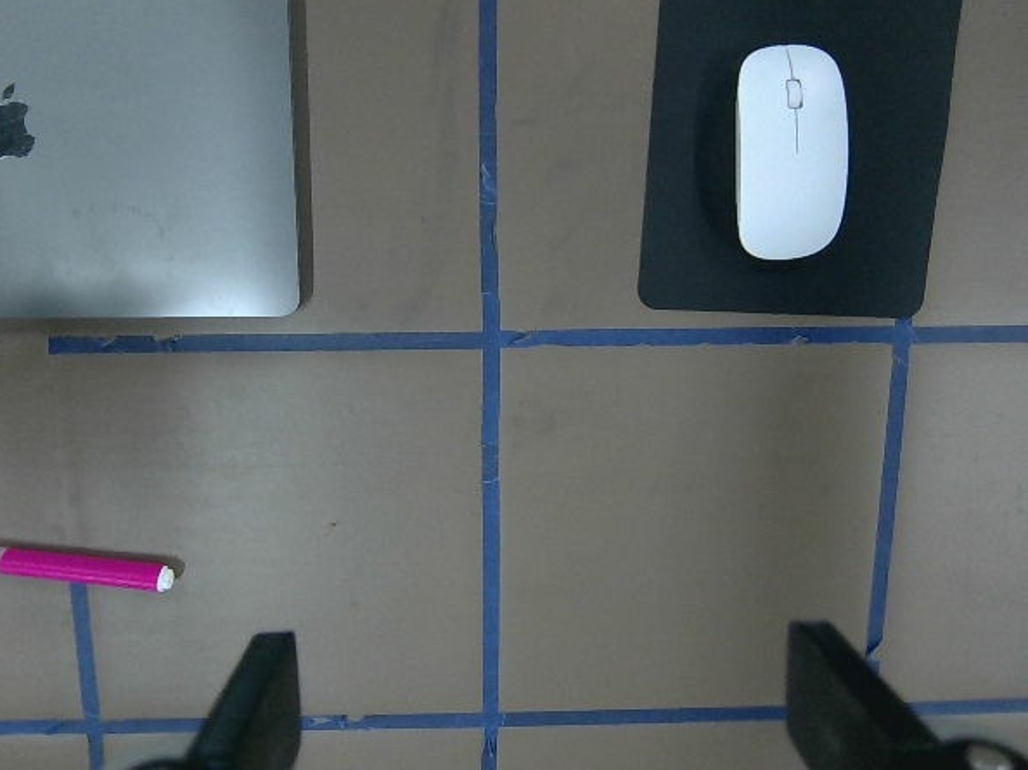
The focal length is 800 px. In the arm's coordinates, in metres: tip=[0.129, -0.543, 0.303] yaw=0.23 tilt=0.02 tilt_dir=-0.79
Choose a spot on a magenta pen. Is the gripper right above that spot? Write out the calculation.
Magenta pen: pixel (87, 570)
Going straight down, the gripper lands at: (494, 396)
Error right in the image: about -0.240 m
Error up in the image: about -0.098 m
Image right, in the arm's axes = (cos(yaw), sin(yaw)) = (cos(0.23), sin(0.23)) = (0.974, 0.228)
Image up, in the arm's axes = (-sin(yaw), cos(yaw)) = (-0.228, 0.974)
Move = error right * image right + error up * image up = -0.240 * (0.974, 0.228) + (-0.098) * (-0.228, 0.974) = (-0.211, -0.150) m
Goal = tip + move = (0.129, -0.543) + (-0.211, -0.150) = (-0.082, -0.693) m
Length of the move = sqrt((-0.211)^2 + (-0.150)^2) = 0.259 m
Lined up (within 0.02 m)? 0.259 >= 0.02, so no
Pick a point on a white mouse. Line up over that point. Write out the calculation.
White mouse: pixel (791, 102)
Going straight down, the gripper lands at: (494, 396)
Error right in the image: about 0.155 m
Error up in the image: about 0.157 m
Image right, in the arm's axes = (cos(yaw), sin(yaw)) = (cos(0.23), sin(0.23)) = (0.974, 0.228)
Image up, in the arm's axes = (-sin(yaw), cos(yaw)) = (-0.228, 0.974)
Move = error right * image right + error up * image up = 0.155 * (0.974, 0.228) + 0.157 * (-0.228, 0.974) = (0.115, 0.188) m
Goal = tip + move = (0.129, -0.543) + (0.115, 0.188) = (0.244, -0.355) m
Length of the move = sqrt(0.115^2 + 0.188^2) = 0.220 m
Lined up already (within 0.02 m)? 0.220 >= 0.02, so no
